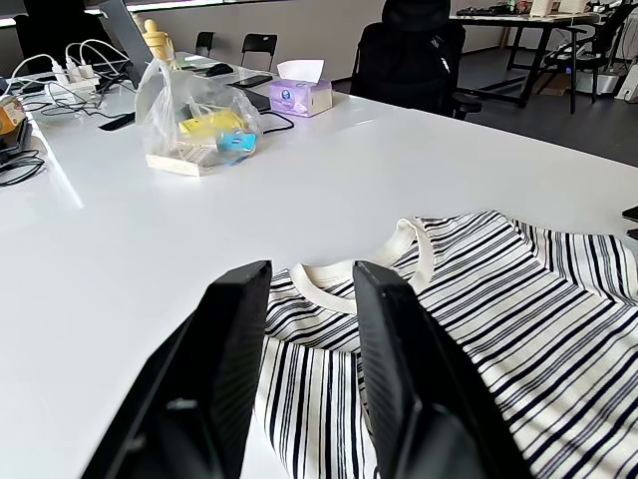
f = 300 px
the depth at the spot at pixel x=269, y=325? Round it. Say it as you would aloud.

Twenty-four centimetres.

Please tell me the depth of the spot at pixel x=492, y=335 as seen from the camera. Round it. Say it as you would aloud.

Twenty-four centimetres.

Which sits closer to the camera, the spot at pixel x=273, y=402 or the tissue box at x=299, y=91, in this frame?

The spot at pixel x=273, y=402.

